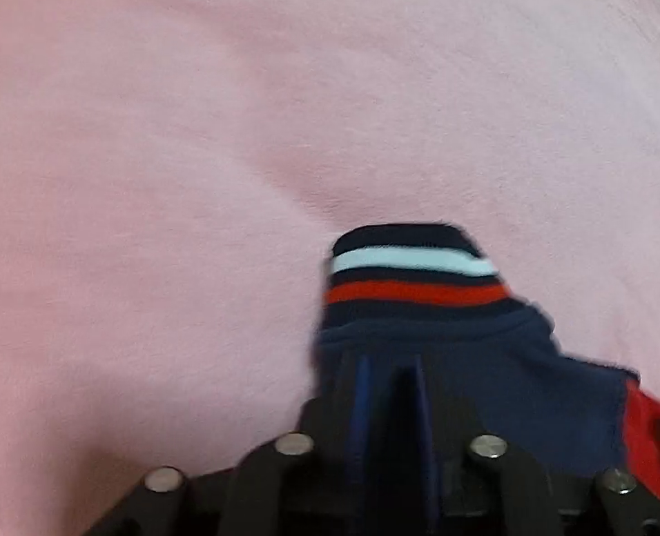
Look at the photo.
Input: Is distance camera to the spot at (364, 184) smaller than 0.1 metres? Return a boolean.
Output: False
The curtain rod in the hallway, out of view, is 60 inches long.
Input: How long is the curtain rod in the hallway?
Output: 60 inches
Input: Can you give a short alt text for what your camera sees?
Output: A black gripper reaches over a navy garment with a striped ribbed edge on pink fabric.
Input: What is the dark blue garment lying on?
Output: The dark blue garment is lying on a soft pink fabric surface.
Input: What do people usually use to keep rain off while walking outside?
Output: An umbrella
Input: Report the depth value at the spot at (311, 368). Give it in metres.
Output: 0.163 metres
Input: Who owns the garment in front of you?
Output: I can't tell who owns the garment from this photo.
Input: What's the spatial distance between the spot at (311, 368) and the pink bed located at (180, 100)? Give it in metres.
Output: 0.153 metres
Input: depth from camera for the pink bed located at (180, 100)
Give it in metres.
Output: 0.207 metres
